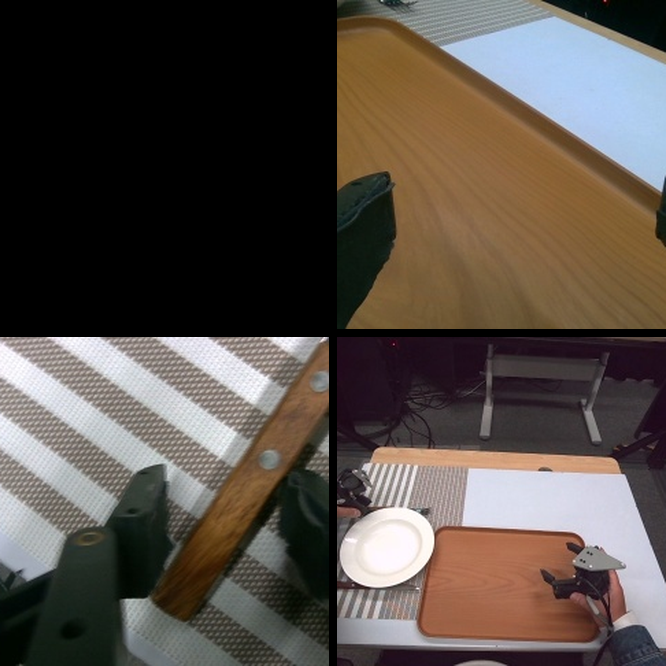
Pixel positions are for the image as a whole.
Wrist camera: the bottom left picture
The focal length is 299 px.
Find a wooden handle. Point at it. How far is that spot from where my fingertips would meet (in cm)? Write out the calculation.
Where the fingertips would meet: at (217, 488), depth ≈ 10.8 cm
Wooden handle: at (257, 474), depth ≈ 9.3 cm
Ahead = object depth − fingertip depth = 9.3 − 10.8 = -1.5 cm
Right of the fingertips ≈ 1.2 cm
Down from the fingertips ≈ -0.4 cm
Total distance = √(ahead² + right² + down²) = √((-1.5)² + 1.2² + (-0.4)²) = 2.0 cm
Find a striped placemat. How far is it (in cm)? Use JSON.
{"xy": [37, 425], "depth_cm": 11.2}
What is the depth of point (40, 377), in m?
0.11
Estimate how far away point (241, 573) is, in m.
0.11
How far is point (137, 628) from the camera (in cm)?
11.1
